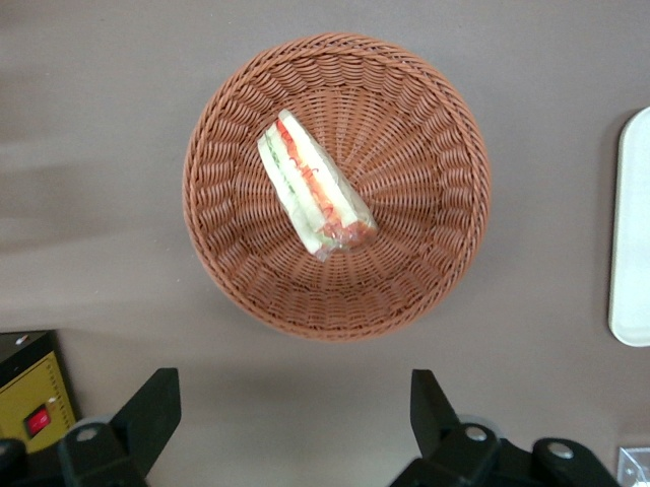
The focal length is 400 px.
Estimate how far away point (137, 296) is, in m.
0.47
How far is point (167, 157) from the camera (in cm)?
42.3
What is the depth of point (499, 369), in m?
0.48
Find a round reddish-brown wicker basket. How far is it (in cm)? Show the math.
Position in the image: (427, 133)
Edge pixels: (228, 295), (444, 79)
Apparent span = sqrt((444 - 228)**2 + (295 - 79)**2) = 305 px
Physical span ~ 29.0 cm
Depth = focal length * physical span / apparent span = 400 * 29.0 / 305 = 38.0 cm
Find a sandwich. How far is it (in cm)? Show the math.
Position in the image: (313, 198)
Edge pixels: (281, 203), (335, 165)
Apparent span = sqrt((335 - 281)**2 + (203 - 165)**2) = 66 px
Physical span ~ 5.5 cm
Depth = focal length * physical span / apparent span = 400 * 5.5 / 66 = 33.3 cm
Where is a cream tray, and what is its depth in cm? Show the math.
Position in the image: (632, 233)
Edge pixels: (629, 120), (629, 345)
Apparent span = 345 - 120 = 225 px
Physical span ~ 25.1 cm
Depth = focal length * physical span / apparent span = 400 * 25.1 / 225 = 44.6 cm
